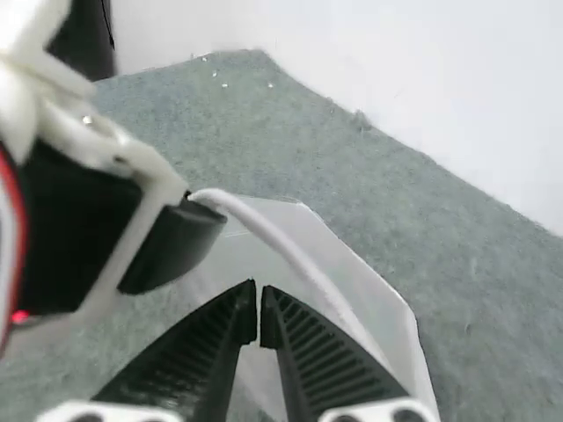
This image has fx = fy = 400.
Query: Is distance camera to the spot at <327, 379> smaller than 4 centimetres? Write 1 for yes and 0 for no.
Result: 0
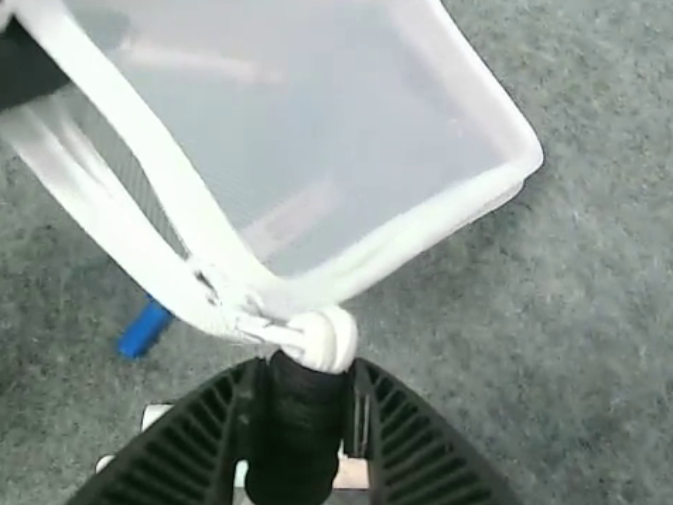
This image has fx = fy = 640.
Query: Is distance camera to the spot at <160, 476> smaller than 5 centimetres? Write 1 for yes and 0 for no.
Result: 0
